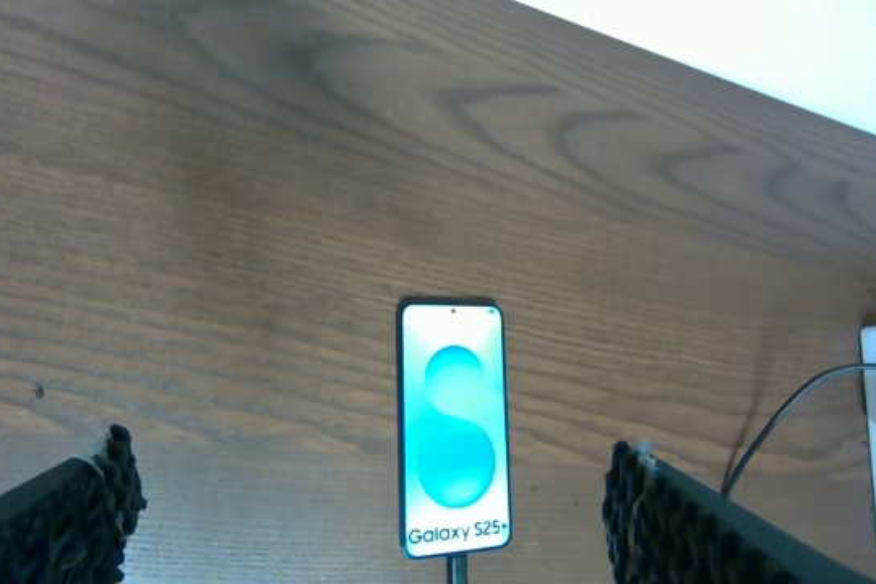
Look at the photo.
Operator: Give me the side offset to the phone at <455, 443>, measured from the fingertips. Give it in mm. A rough figure will do. Just the number. Use signs: + is right.
Robot: 49
Operator: Given the gripper's current pointing direction, how far ahead of the fingertips is the phone at <455, 443>? Give it in mm. A rough figure will do. Just the number.
Robot: 187
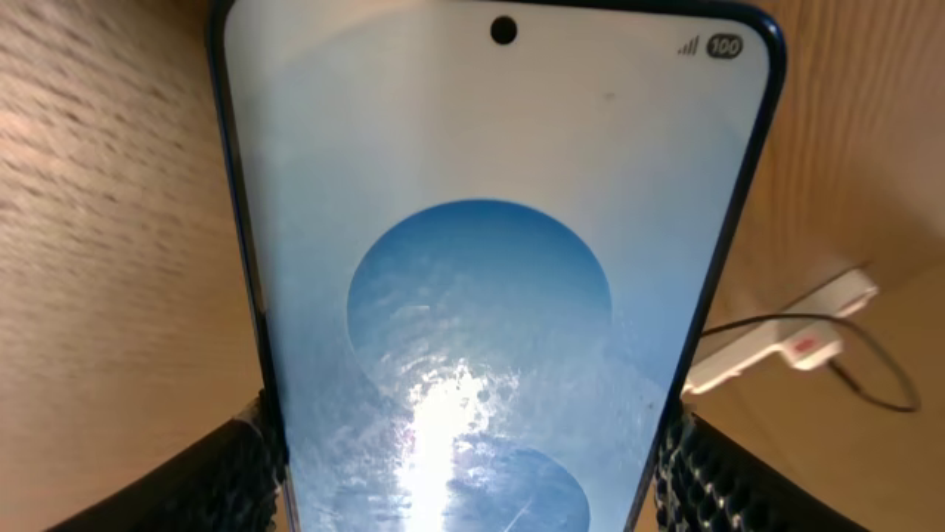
Operator: Give me the side offset to the phone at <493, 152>, measured from the fingertips. Give it in mm. A rough figure will do. Just the number. Use signs: + is right.
Robot: 3
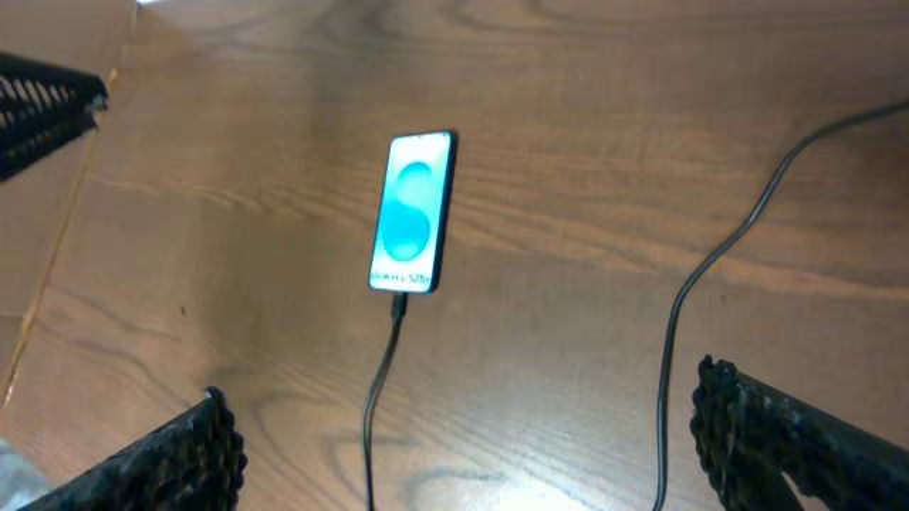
Operator: Give me the side offset to the phone, measured from the fingertips. Give it in mm. A rough figure will do. Just the number. Positive means right.
Robot: -42
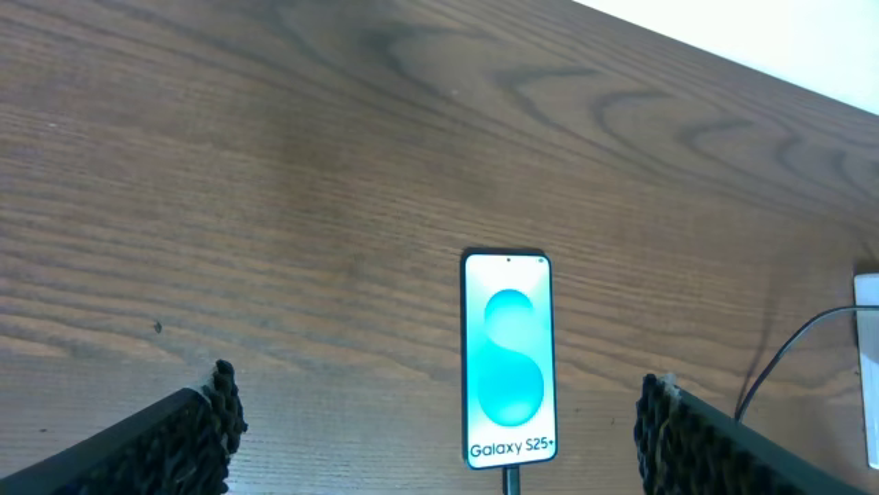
Operator: Give me the side offset to the phone, measured from the fingertips. Give it in mm. A rough figure will do. Just the number. Count right as positive.
Robot: 50
